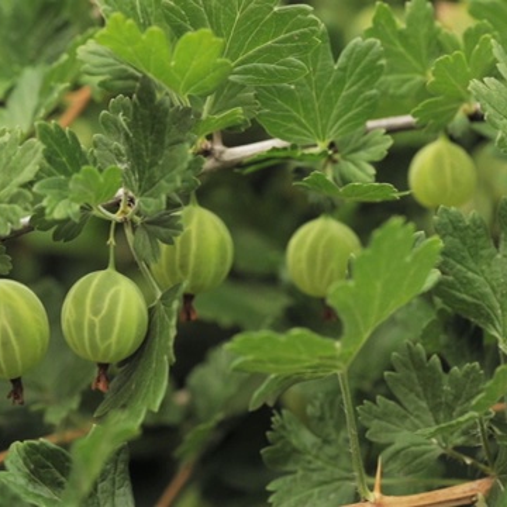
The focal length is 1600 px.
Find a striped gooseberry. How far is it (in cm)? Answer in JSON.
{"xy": [104, 318], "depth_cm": 31.6}
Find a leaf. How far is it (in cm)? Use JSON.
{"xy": [351, 306], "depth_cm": 28.5}
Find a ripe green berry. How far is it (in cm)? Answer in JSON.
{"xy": [7, 331], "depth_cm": 32.4}
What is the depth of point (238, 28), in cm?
31.5
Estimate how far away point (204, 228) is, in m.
0.338
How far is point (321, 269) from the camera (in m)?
0.358
